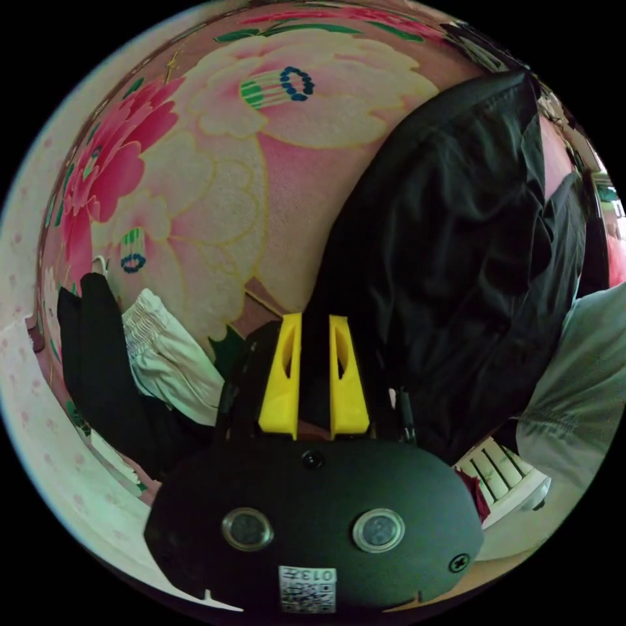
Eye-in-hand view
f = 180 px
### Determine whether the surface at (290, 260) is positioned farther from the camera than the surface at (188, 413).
No.

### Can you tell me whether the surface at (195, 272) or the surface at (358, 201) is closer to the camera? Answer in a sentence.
Out of the surface at (195, 272) and the surface at (358, 201), closest to the camera is the surface at (358, 201).

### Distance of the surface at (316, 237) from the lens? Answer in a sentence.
Looking through the camera, the surface at (316, 237) is about 6.2 in away.

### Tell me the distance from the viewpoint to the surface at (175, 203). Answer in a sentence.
In this image, the depth of the surface at (175, 203) is roughly 6.0 in.

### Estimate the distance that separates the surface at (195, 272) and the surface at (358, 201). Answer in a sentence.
A straight line from the surface at (195, 272) to the surface at (358, 201) would be 7.0 in long.

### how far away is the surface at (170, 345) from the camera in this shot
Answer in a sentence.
The distance between the lens and the surface at (170, 345) is 7.0 in.

